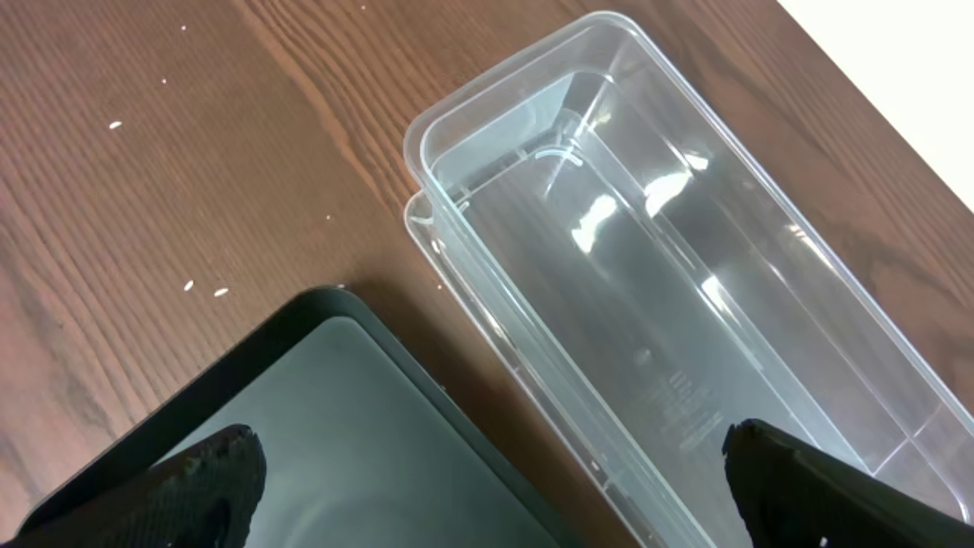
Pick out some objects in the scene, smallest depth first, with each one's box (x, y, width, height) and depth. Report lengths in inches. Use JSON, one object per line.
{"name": "dark green tray", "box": [20, 288, 557, 258], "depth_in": 10.7}
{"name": "clear plastic bin", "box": [405, 12, 569, 534], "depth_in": 12.5}

